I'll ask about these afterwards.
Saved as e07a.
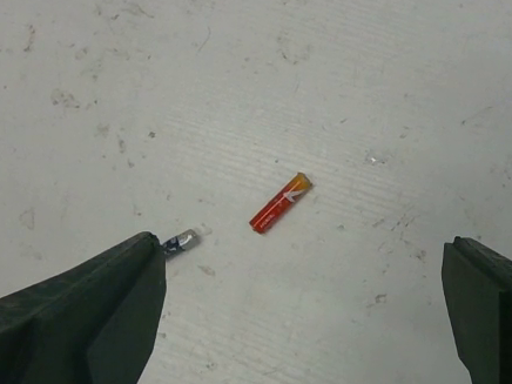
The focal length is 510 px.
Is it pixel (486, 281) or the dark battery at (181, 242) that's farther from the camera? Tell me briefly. Farther: the dark battery at (181, 242)
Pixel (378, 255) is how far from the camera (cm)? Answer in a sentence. The camera is 29.0 cm from pixel (378, 255).
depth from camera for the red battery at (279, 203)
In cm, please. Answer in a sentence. It's 29.7 cm away.
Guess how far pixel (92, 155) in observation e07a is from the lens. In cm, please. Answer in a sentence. Pixel (92, 155) in observation e07a sits about 33.6 cm away.
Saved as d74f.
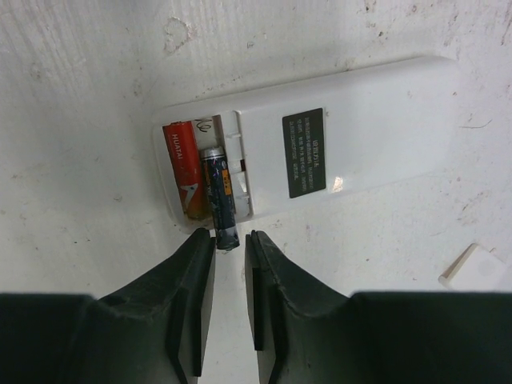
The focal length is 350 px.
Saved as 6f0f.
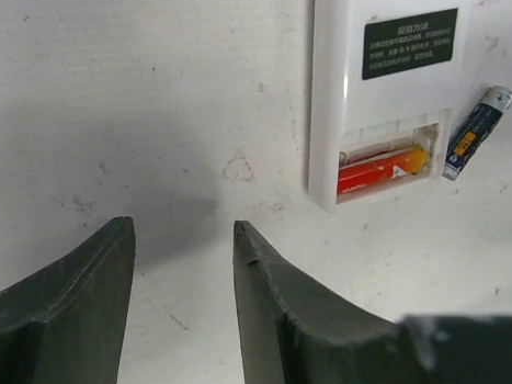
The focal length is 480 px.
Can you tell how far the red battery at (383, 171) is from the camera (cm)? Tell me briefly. Somewhere near 17.9 cm.
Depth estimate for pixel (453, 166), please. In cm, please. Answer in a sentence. That's 20.6 cm.
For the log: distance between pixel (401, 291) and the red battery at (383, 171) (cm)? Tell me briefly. Around 8.5 cm.
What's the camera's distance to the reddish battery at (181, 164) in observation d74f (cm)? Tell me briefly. About 13.4 cm.
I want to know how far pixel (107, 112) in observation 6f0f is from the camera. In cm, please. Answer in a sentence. I'd say 13.3 cm.
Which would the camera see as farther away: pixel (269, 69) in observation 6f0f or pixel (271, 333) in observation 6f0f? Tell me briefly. Pixel (269, 69) in observation 6f0f.
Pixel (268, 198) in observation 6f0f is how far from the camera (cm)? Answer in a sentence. That's 17.6 cm.
